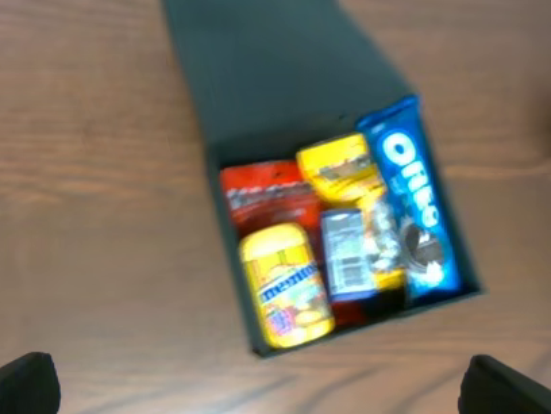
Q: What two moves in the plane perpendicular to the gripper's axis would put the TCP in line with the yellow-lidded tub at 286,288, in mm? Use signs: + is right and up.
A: (+24, -122)
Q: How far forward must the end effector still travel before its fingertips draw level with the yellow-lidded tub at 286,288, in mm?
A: 210
